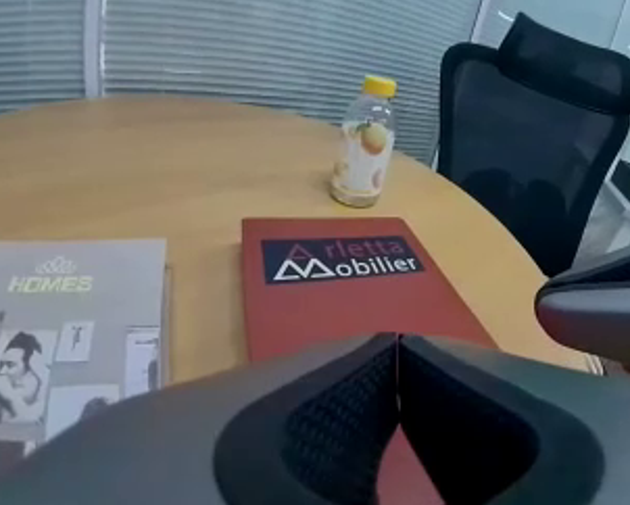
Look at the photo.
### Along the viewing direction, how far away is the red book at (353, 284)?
~0.248 metres.

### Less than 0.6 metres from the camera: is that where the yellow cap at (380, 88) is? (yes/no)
Yes.

